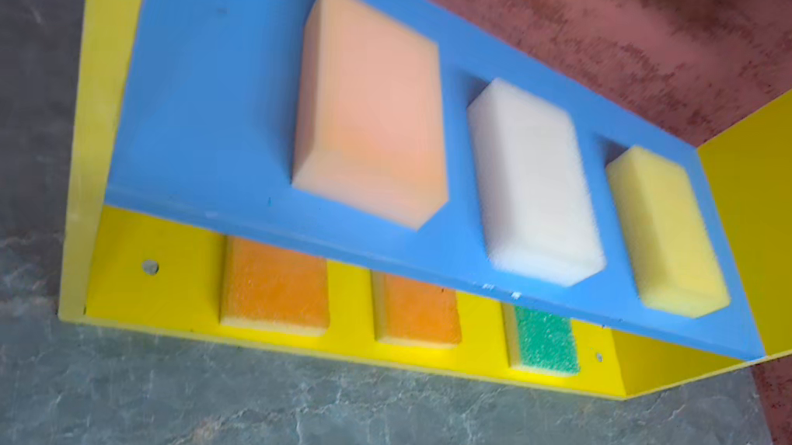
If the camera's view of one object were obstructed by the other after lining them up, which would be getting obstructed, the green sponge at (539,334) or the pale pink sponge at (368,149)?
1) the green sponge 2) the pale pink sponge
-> 1)
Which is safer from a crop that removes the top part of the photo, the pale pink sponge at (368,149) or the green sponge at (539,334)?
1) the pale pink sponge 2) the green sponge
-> 2)
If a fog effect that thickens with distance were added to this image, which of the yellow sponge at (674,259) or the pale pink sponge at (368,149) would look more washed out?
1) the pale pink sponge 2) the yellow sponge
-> 2)
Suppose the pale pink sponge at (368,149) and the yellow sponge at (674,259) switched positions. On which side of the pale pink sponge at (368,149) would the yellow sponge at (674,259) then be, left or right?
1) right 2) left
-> 2)
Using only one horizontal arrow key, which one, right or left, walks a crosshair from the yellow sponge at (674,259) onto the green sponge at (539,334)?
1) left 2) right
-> 1)
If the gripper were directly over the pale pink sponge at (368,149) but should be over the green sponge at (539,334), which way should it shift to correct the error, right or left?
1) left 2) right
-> 2)
